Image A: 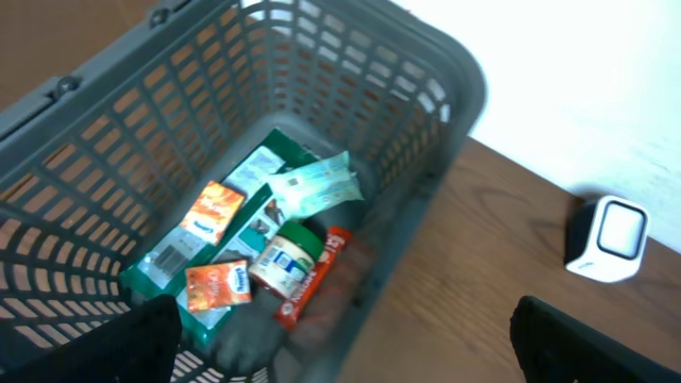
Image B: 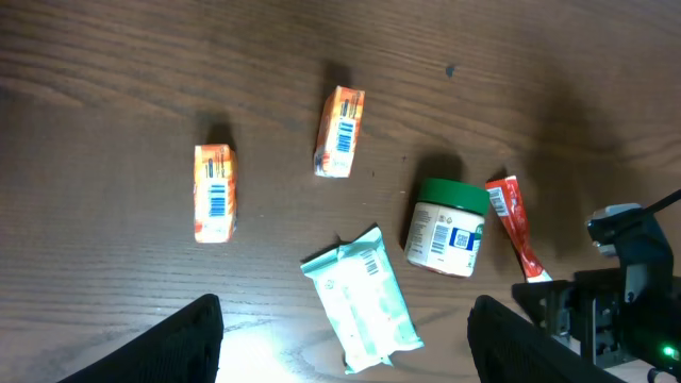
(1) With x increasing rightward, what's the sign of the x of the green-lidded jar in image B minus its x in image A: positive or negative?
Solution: positive
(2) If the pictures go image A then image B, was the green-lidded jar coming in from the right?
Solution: no
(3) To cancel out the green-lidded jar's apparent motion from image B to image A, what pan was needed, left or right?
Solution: left
